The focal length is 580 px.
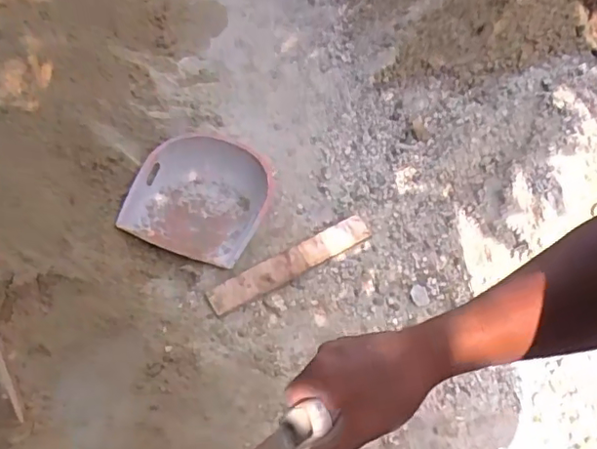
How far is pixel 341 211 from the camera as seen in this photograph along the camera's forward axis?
1824 mm

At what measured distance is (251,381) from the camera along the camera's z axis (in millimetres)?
1513

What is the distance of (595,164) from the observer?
1.648 meters

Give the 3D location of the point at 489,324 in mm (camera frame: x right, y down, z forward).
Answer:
(146, 76, 446)

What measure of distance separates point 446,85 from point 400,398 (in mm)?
1708

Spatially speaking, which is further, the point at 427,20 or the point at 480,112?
the point at 427,20

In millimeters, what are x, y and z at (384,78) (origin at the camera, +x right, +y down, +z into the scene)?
(315, -532, 2125)

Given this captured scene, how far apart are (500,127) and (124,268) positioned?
3.981ft

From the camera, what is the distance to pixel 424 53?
2.085 meters

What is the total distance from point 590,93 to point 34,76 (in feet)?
5.612

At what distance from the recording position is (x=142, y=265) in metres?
1.702

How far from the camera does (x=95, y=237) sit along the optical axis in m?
1.687

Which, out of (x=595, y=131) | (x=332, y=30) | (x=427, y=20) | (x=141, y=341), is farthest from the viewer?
(x=332, y=30)

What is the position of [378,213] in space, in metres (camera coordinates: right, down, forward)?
(0.246, -0.035, 1.806)

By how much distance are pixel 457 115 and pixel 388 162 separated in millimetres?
273

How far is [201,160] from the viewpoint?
73.36 inches

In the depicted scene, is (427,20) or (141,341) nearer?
(141,341)

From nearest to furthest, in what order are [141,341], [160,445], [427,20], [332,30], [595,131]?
[160,445] < [141,341] < [595,131] < [427,20] < [332,30]

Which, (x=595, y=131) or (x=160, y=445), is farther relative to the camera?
(x=595, y=131)

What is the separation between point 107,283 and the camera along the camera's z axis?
1.616 m

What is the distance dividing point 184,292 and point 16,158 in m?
0.598

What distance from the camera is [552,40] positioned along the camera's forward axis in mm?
1898

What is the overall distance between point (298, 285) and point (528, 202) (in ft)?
2.268
